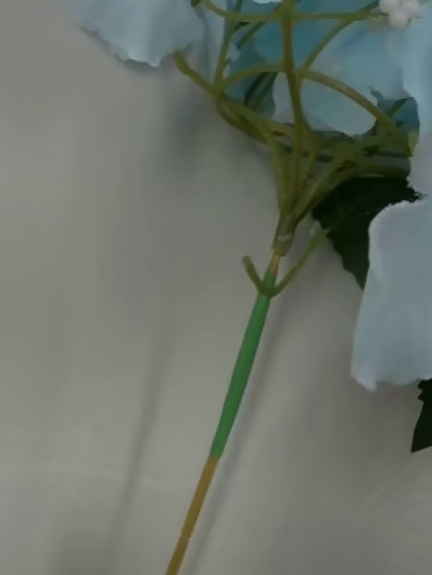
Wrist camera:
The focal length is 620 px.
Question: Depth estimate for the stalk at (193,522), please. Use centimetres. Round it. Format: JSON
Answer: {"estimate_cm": 17}

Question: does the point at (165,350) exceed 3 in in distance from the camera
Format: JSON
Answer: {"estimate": true}

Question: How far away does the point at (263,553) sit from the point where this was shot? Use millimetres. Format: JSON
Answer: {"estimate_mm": 177}

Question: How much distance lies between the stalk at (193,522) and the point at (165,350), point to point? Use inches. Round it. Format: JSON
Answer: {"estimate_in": 2}

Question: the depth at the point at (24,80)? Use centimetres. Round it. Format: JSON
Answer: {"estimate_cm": 18}

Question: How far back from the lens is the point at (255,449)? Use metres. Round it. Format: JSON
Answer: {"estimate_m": 0.18}

